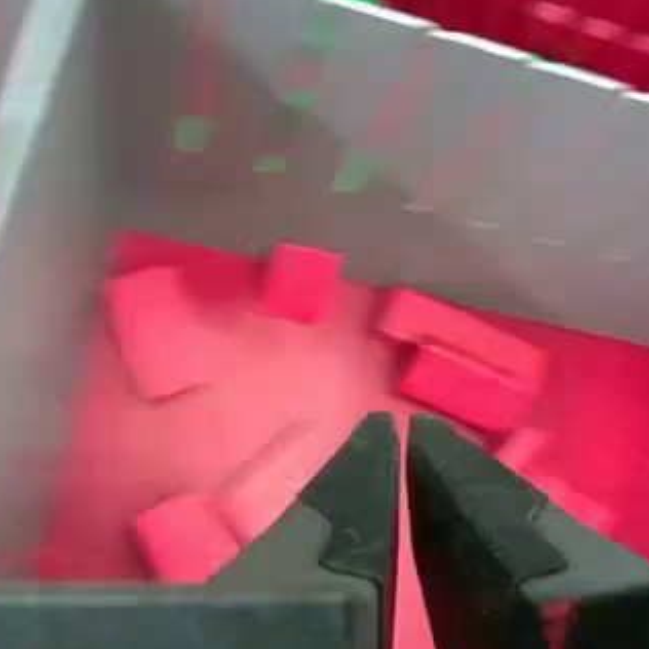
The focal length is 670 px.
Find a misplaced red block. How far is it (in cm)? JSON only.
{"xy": [454, 385], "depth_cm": 34.9}
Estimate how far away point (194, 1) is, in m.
0.189
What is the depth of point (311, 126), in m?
0.239
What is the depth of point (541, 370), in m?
0.386
